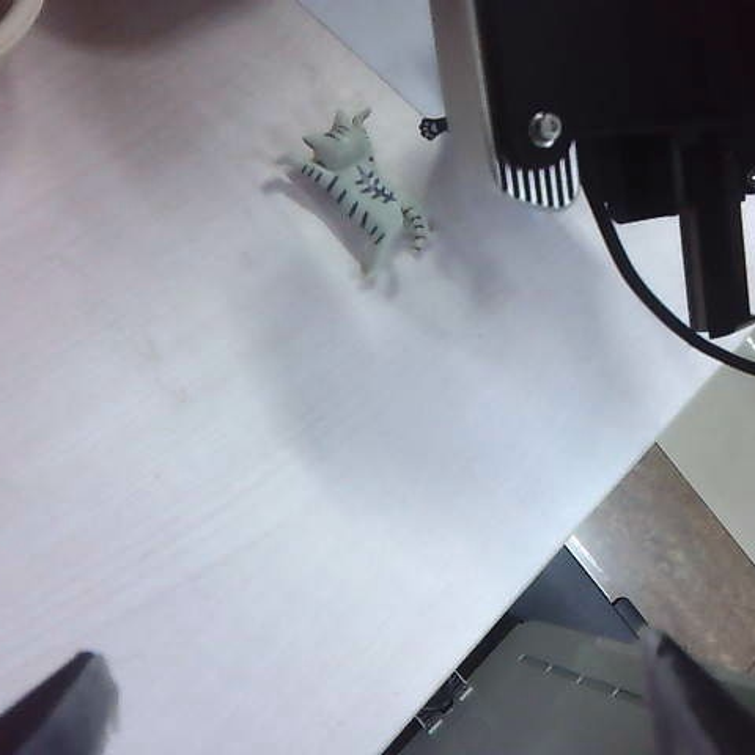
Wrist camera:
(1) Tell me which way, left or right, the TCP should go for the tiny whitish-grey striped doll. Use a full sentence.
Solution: The tiny whitish-grey striped doll is positioned to the gripper's left.
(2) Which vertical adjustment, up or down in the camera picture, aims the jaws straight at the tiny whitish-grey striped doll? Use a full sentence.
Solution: To be aimed dead at the tiny whitish-grey striped doll, I should move in my camera view up.
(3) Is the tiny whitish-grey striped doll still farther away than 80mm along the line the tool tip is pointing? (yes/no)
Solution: Yes
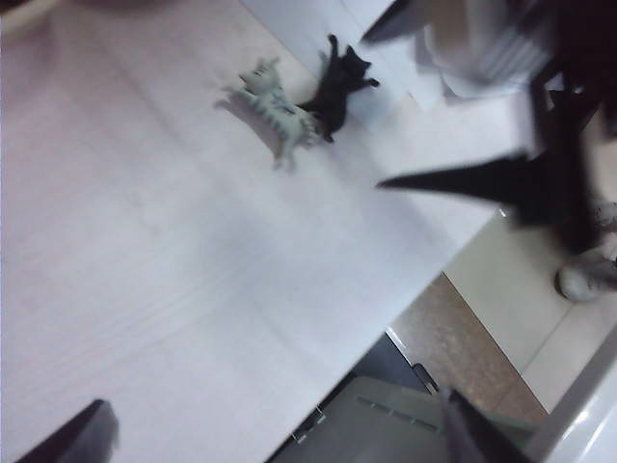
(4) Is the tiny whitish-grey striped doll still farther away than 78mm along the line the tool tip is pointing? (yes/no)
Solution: Yes
